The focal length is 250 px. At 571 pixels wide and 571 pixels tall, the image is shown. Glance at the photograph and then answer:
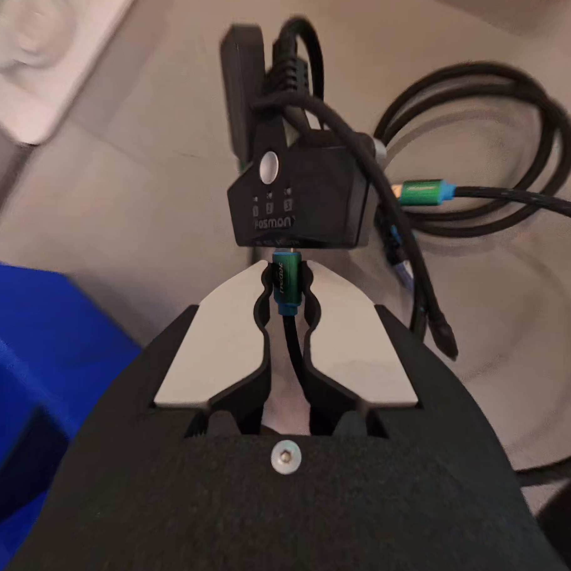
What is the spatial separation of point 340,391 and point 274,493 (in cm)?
2.8

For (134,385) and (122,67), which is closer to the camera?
(134,385)

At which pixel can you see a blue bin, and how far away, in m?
[39, 355], 0.173 m

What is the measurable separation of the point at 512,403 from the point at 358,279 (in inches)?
5.61

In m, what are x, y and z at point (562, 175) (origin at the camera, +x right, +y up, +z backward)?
(0.197, 0.078, -0.173)

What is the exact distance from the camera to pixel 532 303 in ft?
0.59

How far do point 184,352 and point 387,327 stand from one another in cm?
6.5

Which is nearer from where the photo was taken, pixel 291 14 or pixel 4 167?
pixel 291 14

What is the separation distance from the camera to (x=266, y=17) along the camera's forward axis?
231 mm

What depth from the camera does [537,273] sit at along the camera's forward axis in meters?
0.18

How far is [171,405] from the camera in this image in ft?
0.21

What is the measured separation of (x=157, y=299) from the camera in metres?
0.25

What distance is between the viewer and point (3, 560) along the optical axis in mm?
221

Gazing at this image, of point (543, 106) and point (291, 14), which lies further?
point (291, 14)

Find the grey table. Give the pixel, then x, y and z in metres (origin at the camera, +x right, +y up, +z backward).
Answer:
[152,193], at (-0.134, 0.093, -0.258)

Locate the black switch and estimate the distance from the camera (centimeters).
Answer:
(298, 199), 9.8 centimeters

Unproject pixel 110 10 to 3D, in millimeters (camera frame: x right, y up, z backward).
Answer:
(-185, 293, -269)

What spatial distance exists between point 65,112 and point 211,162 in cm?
19.6

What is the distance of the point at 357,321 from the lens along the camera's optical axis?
0.09 metres

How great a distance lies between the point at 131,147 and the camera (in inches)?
10.44
